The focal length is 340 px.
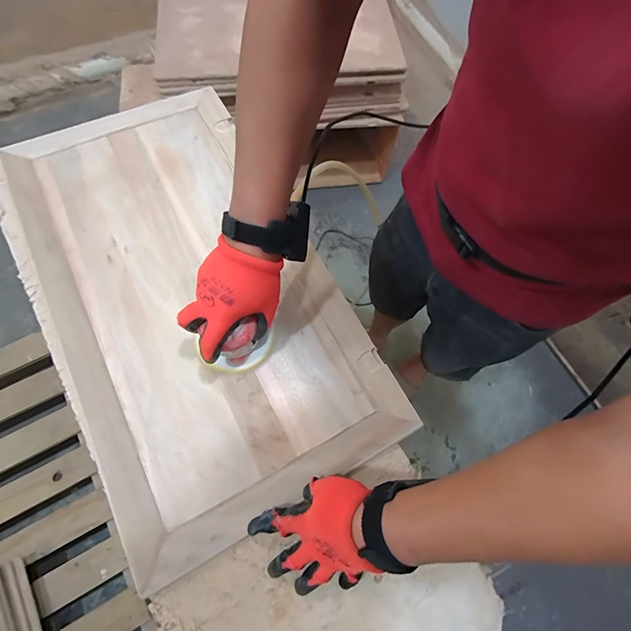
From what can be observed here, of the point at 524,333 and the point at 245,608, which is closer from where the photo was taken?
the point at 245,608

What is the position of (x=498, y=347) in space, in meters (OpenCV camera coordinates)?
(0.311, 0.056, 0.564)

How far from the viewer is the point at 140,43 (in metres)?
1.664

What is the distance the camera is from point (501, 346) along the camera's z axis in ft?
1.823

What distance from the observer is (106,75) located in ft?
5.581

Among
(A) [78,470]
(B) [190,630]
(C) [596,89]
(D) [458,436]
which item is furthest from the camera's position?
(D) [458,436]

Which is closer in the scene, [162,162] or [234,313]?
[234,313]

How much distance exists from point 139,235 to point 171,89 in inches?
27.43

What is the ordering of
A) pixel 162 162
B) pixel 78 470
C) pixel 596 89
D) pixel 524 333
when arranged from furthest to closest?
pixel 78 470 > pixel 162 162 > pixel 524 333 > pixel 596 89

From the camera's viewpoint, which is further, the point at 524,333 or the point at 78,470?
the point at 78,470

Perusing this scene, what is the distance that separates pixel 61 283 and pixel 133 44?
5.747ft

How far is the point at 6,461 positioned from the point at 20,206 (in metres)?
0.888

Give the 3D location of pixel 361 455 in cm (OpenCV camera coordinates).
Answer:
(6.2, 18.8, 44.0)

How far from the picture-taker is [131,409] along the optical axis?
450 millimetres

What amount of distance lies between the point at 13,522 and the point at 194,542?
107.1cm

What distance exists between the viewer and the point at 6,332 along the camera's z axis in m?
1.301

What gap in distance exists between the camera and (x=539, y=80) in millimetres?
187

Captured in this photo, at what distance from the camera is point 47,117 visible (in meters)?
1.631

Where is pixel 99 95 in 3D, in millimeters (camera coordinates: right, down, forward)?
(-1055, -1073, 1713)

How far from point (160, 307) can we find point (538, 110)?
1.593 feet

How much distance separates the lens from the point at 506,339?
1.736 feet

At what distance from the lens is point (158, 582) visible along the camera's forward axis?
37.9 cm

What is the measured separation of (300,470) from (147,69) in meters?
1.494
